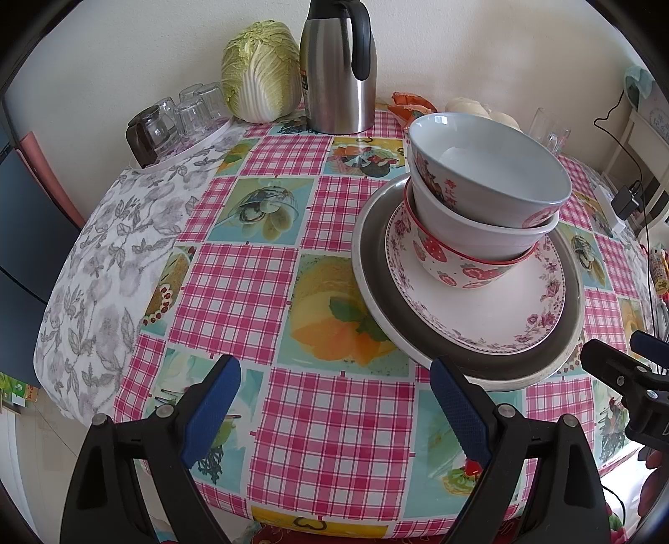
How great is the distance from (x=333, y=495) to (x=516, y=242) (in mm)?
221

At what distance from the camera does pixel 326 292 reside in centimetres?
24.4

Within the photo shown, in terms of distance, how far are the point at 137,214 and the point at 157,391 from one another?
295 millimetres

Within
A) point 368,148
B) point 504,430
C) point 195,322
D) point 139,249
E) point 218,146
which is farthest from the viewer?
point 218,146

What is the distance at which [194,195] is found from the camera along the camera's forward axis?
328 millimetres

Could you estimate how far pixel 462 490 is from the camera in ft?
0.48

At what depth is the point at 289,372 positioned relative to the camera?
210 mm

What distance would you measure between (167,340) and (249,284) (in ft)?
0.36

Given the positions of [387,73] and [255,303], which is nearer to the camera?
[255,303]

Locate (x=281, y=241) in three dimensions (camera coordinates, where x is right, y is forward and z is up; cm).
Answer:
(-5.7, 27.5, 5.1)

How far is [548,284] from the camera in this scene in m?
0.18

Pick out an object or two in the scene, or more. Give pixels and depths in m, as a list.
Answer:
- stacked dishes [481, 234]: 0.124 m

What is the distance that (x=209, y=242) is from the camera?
281 millimetres

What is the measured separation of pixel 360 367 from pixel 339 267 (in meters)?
0.10

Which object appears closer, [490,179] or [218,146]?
[490,179]

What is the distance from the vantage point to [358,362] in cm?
21.1

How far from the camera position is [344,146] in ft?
1.18

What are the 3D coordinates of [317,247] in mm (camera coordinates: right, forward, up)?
(-17, 269, 42)
